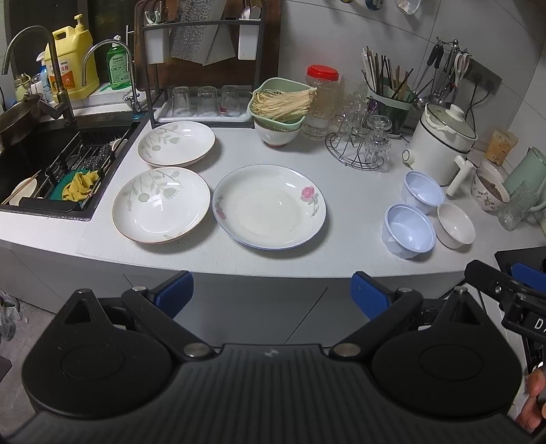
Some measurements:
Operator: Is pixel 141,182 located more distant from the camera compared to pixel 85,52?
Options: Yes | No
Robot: No
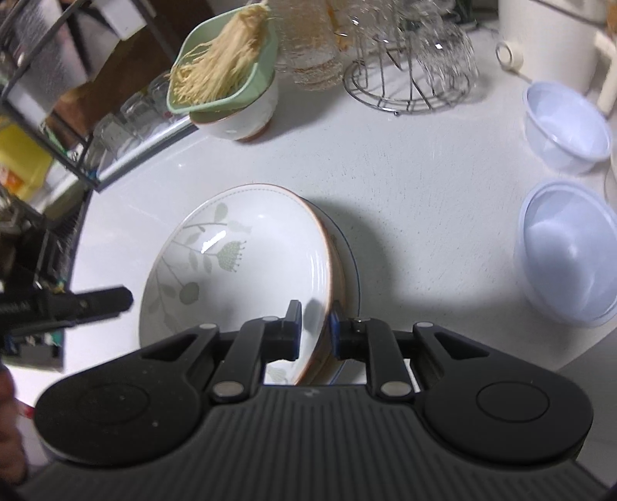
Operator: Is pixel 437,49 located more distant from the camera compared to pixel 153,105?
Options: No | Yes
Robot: No
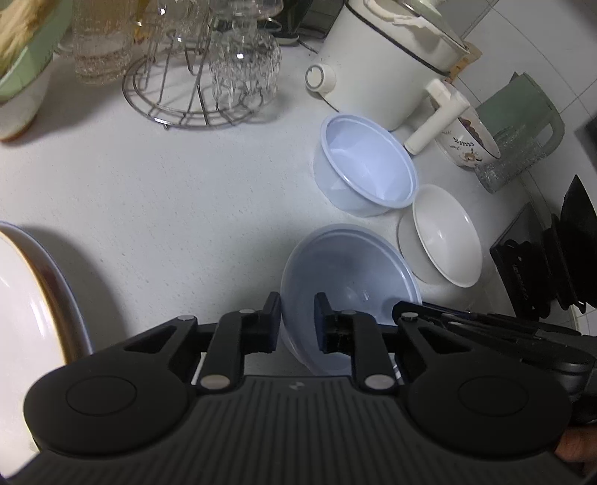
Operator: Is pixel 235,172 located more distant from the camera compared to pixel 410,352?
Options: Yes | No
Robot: Yes
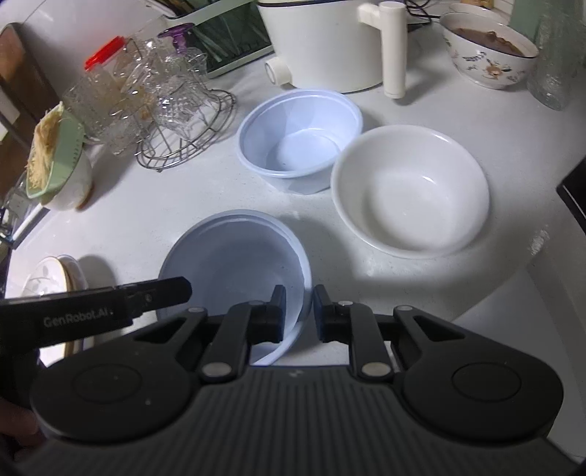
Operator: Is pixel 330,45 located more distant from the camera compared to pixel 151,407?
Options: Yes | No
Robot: Yes
